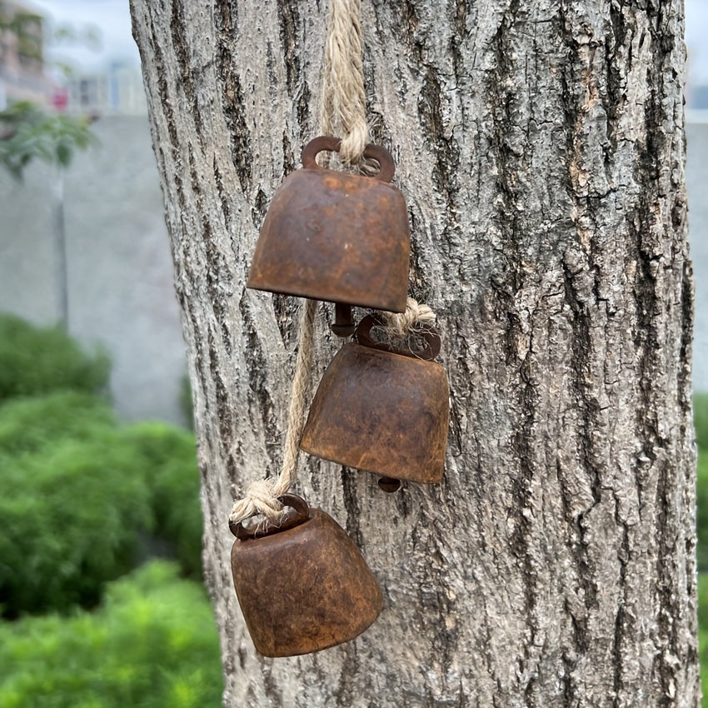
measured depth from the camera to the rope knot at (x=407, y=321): 376 mm
